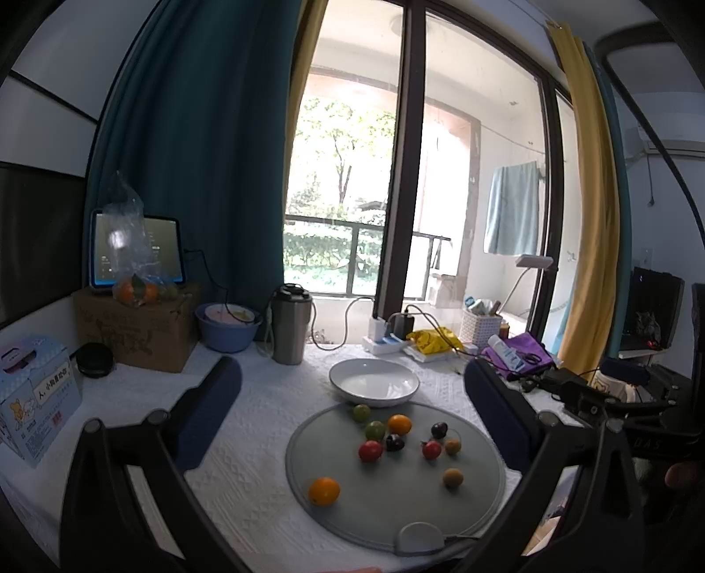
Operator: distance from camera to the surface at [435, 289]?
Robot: ~94.3 in
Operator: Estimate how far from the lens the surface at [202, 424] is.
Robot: ~2.9 in
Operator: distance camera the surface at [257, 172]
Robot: ~20.8 in
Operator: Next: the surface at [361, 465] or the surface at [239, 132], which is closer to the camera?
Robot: the surface at [361, 465]
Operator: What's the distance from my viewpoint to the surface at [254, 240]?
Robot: ~23.0 in
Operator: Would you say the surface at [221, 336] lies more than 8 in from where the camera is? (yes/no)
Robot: yes
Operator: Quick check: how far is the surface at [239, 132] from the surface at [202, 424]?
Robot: ~25.7 in
